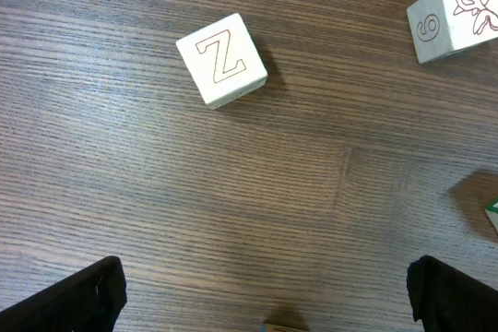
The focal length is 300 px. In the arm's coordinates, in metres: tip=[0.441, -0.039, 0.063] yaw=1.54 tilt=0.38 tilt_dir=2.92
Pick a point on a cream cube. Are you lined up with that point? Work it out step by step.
Cream cube: at (217, 50)
Spot straight below the gripper: (260, 215)
Error right in the image ≈ -0.021 m
Error up in the image ≈ 0.081 m
Image right, in the arm's axes = (cos(yaw), sin(yaw)) = (cos(1.54), sin(1.54)) = (0.031, 1.000)
Image up, in the arm's axes = (-sin(yaw), cos(yaw)) = (-1.000, 0.031)
Move = error right × image right + error up × image up = -0.021 × (0.031, 1.000) + 0.081 × (-1.000, 0.031) = (-0.082, -0.018) m
Target = tip + move = (0.441, -0.039) + (-0.082, -0.018) = (0.359, -0.057) m
Length of the move = √((-0.082)² + (-0.018)²) = 0.084 m
Lined up (within 0.02 m)? 0.084 ≥ 0.02, so no
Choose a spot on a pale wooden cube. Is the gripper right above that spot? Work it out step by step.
Pale wooden cube: at (454, 24)
Spot straight below the gripper: (260, 215)
Error right in the image ≈ 0.087 m
Error up in the image ≈ 0.096 m
Image right, in the arm's axes = (cos(yaw), sin(yaw)) = (cos(1.54), sin(1.54)) = (0.031, 1.000)
Image up, in the arm's axes = (-sin(yaw), cos(yaw)) = (-1.000, 0.031)
Move = error right × image right + error up × image up = 0.087 × (0.031, 1.000) + 0.096 × (-1.000, 0.031) = (-0.093, 0.090) m
Target = tip + move = (0.441, -0.039) + (-0.093, 0.090) = (0.348, 0.051) m
Length of the move = √((-0.093)² + 0.090²) = 0.129 m
Lined up (within 0.02 m)? 0.129 ≥ 0.02, so no
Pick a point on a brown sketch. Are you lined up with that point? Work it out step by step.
Brown sketch: at (428, 28)
Spot straight below the gripper: (260, 215)
Error right in the image ≈ 0.082 m
Error up in the image ≈ 0.099 m
Image right, in the arm's axes = (cos(yaw), sin(yaw)) = (cos(1.54), sin(1.54)) = (0.031, 1.000)
Image up, in the arm's axes = (-sin(yaw), cos(yaw)) = (-1.000, 0.031)
Move = error right × image right + error up × image up = 0.082 × (0.031, 1.000) + 0.099 × (-1.000, 0.031) = (-0.096, 0.085) m
Target = tip + move = (0.441, -0.039) + (-0.096, 0.085) = (0.345, 0.046) m
Length of the move = √((-0.096)² + 0.085²) = 0.128 m
Lined up (within 0.02 m)? 0.128 ≥ 0.02, so no
